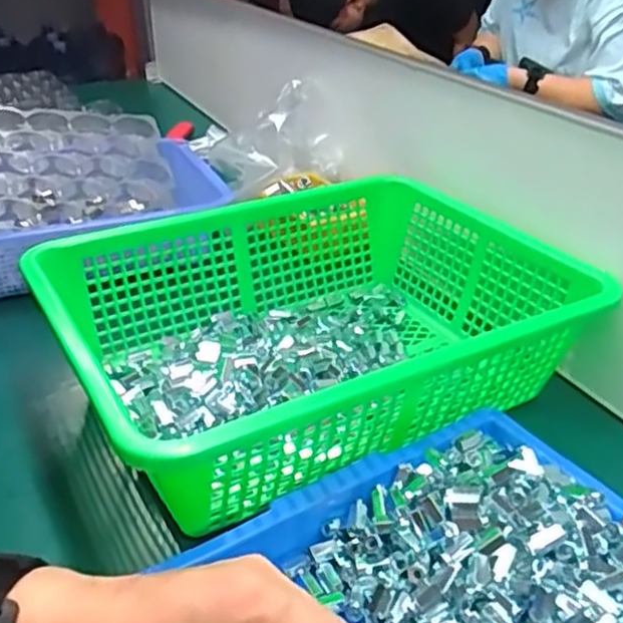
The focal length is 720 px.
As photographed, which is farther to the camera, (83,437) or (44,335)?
(44,335)

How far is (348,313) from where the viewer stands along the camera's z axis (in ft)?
2.344

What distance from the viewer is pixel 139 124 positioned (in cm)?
93.9

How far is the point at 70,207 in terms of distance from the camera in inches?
30.76

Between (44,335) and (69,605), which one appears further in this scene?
(44,335)

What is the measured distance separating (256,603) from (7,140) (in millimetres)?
711

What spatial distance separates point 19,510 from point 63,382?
122 millimetres

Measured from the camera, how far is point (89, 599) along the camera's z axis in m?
0.329

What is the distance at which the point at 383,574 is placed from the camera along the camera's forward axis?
431 millimetres

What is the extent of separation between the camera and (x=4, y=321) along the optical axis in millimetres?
709

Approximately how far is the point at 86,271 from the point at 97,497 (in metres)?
0.190

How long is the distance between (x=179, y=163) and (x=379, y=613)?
2.080 ft

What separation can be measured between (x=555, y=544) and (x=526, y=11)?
1406 mm

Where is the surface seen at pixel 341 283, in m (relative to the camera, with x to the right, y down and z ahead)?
(0.031, -0.029, 0.753)

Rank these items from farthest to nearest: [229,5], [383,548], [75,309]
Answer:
[229,5]
[75,309]
[383,548]

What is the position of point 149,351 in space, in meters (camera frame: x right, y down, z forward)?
(-0.144, 0.036, 0.647)

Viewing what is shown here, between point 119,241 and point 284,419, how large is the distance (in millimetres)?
284

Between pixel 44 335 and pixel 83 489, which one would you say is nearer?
pixel 83 489

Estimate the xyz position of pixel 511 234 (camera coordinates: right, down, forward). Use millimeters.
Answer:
(176, -68, 638)

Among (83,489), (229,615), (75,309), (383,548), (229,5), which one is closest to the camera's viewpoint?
(229,615)

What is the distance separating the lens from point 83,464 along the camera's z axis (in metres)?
0.553

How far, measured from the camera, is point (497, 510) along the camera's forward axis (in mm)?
440

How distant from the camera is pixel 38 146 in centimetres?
86.6
